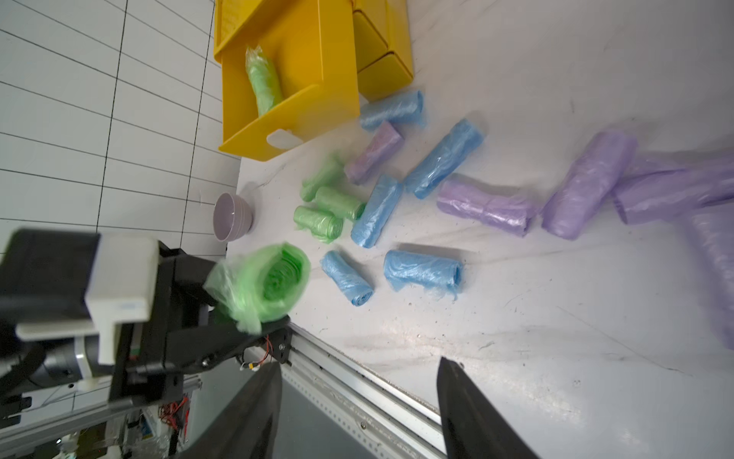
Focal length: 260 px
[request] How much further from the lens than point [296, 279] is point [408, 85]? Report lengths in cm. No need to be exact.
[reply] Around 24 cm, I think.
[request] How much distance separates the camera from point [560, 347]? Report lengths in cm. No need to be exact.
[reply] Estimated at 27 cm.
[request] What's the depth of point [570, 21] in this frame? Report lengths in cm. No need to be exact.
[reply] I'd estimate 29 cm.
